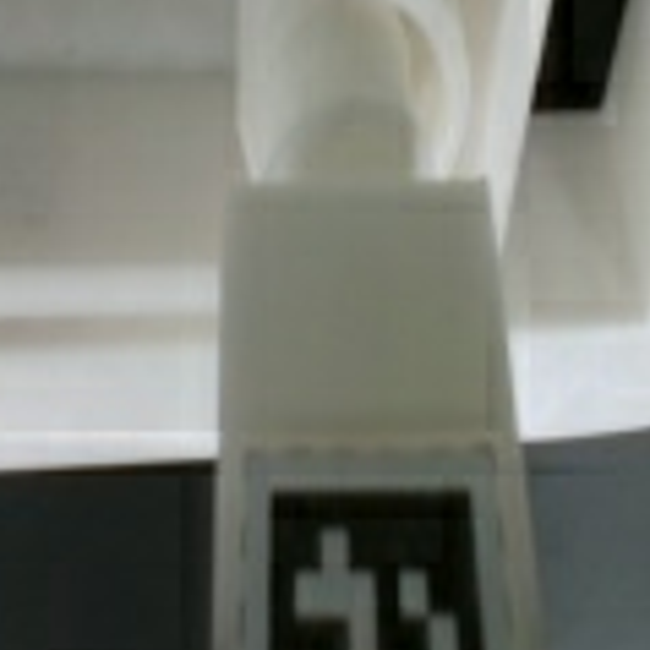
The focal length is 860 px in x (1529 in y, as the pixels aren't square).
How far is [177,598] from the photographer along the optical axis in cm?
23.9

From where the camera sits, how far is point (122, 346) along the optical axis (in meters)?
0.139

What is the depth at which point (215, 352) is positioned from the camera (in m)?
0.141

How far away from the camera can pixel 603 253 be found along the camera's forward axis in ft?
0.484

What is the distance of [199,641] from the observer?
0.251 meters

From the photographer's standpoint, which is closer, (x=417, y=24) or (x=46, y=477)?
(x=417, y=24)

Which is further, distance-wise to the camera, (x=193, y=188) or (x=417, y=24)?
(x=193, y=188)

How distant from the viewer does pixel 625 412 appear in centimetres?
15.7

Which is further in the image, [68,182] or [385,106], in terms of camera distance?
[68,182]

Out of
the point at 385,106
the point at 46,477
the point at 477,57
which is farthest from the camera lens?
the point at 46,477

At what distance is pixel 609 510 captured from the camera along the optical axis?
231 millimetres

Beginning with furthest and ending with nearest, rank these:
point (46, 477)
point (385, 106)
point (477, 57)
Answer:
point (46, 477)
point (477, 57)
point (385, 106)

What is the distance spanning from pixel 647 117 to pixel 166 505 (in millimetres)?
128

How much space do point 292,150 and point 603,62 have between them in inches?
3.32

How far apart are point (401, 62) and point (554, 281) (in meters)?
0.061

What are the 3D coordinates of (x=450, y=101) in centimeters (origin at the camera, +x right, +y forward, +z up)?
(1.5, 10.5, 1.5)

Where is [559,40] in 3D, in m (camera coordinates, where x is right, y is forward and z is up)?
(0.042, 0.152, 0.028)

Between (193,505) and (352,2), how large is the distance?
0.138 meters

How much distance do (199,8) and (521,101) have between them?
0.176ft

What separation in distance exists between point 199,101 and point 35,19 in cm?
2.7

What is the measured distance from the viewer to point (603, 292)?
145 mm

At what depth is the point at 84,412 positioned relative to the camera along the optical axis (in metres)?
0.146

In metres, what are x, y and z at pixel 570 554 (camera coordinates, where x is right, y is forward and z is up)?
(0.068, 0.240, -0.036)
